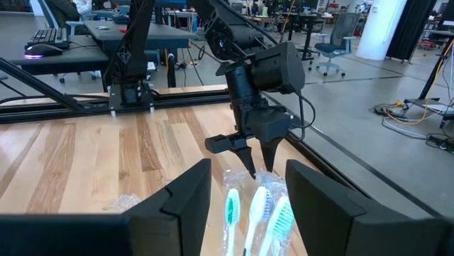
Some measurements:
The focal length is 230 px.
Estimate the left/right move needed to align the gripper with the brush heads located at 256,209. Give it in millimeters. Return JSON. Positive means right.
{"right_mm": 15}
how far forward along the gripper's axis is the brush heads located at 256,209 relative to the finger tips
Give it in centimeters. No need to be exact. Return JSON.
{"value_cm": 7}
